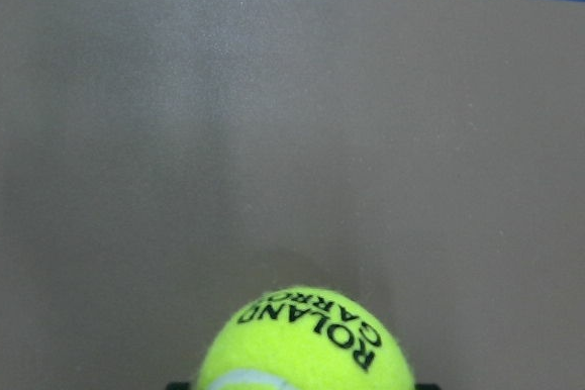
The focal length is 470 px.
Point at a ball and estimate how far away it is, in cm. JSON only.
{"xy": [298, 338], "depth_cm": 12.7}
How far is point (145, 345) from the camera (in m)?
0.177
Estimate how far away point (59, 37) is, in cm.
19.9
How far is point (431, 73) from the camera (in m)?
0.226
